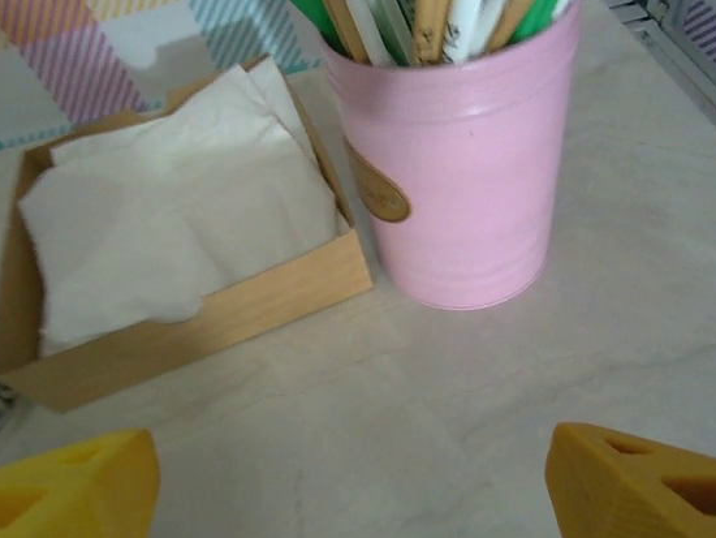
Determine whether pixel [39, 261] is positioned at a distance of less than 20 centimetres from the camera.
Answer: No
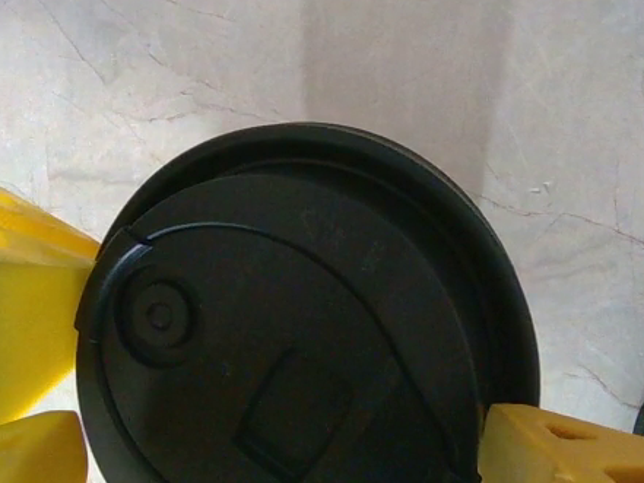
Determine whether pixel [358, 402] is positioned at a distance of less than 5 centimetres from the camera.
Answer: No
